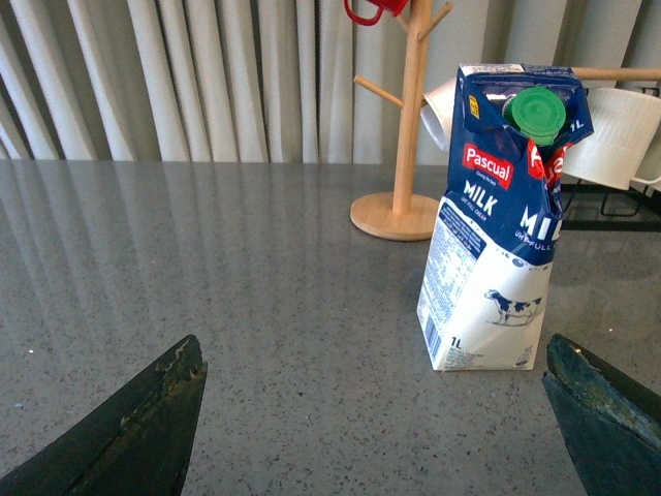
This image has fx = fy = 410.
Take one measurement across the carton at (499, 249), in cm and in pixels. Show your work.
True size ~ 20.0 cm
Opposite edges: (479, 369), (531, 66)
Size in pixels = sqrt((531 - 479)**2 + (369 - 66)**2) = 307 px
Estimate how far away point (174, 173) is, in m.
0.670
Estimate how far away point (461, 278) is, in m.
0.273
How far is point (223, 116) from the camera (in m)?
0.680
